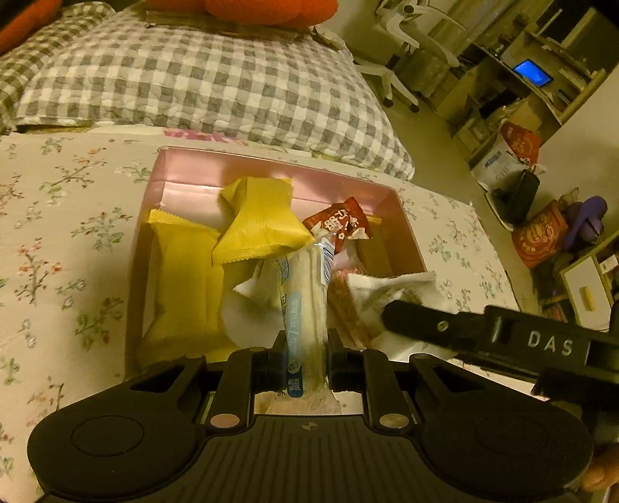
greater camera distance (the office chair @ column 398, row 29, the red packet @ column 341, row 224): the office chair
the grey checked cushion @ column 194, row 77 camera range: 266 mm
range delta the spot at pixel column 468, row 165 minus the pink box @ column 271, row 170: 1332 mm
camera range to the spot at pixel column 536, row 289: 1230 mm
